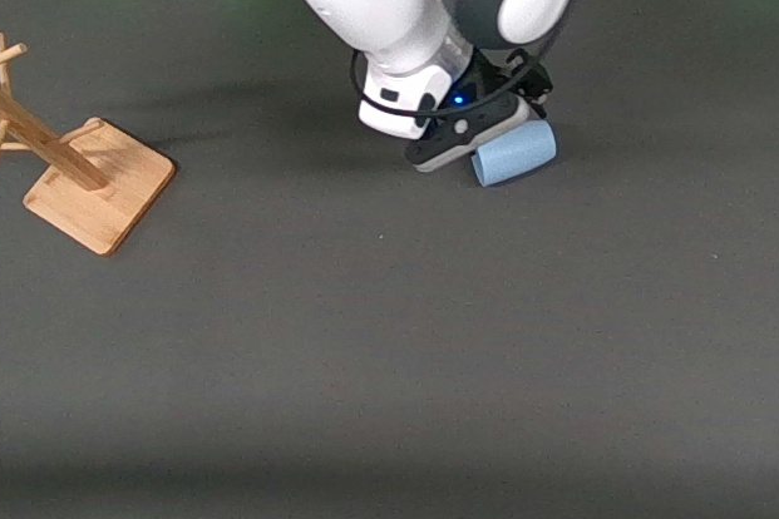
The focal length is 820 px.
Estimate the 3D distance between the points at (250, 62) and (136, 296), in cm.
37.4
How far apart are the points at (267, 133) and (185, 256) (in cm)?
20.6
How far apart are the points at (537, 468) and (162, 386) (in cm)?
48.3
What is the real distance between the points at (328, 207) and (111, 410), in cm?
37.5
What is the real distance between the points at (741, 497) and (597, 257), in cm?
33.8
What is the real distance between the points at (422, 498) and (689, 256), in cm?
45.8
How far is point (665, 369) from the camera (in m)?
1.030
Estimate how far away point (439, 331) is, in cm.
105.8
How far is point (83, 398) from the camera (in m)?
1.041
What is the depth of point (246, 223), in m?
1.121
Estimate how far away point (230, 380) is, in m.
1.045
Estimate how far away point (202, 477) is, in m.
1.003
